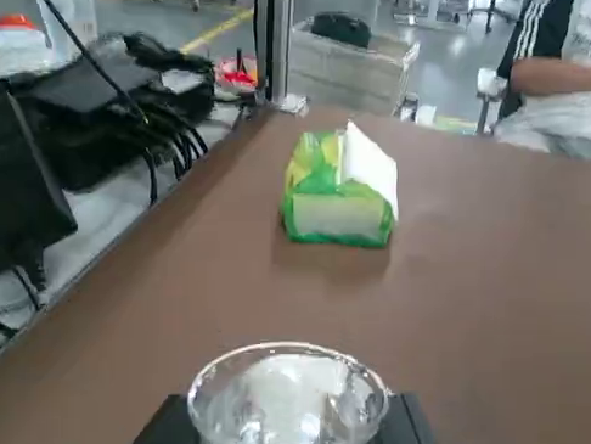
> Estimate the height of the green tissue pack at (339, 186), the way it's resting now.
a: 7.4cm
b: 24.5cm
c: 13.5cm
a: 7.4cm
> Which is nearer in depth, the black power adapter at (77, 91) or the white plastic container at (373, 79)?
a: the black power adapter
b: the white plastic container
a: the black power adapter
